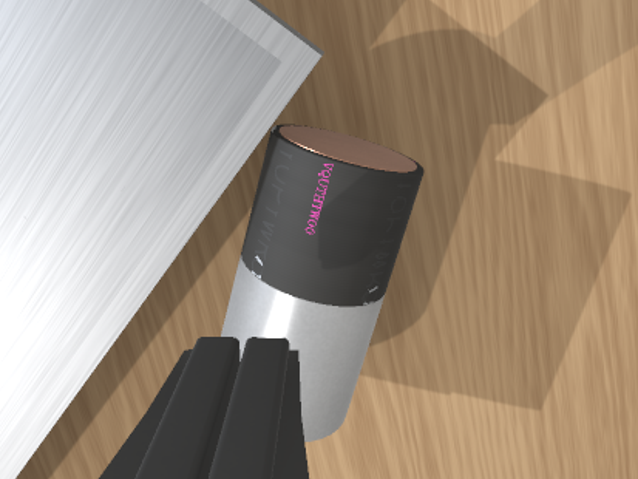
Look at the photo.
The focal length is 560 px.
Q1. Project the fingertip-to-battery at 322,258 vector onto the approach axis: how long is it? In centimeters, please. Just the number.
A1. 2

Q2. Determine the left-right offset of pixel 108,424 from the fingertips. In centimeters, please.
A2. left 5

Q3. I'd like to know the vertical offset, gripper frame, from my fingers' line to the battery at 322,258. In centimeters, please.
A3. up 1

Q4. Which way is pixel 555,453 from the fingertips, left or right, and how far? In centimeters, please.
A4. right 8

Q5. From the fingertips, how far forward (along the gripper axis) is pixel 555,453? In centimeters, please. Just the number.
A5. 5

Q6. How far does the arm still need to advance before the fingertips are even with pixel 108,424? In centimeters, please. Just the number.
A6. 6

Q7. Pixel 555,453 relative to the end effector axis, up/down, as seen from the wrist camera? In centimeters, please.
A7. down 6

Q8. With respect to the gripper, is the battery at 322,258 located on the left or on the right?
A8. right

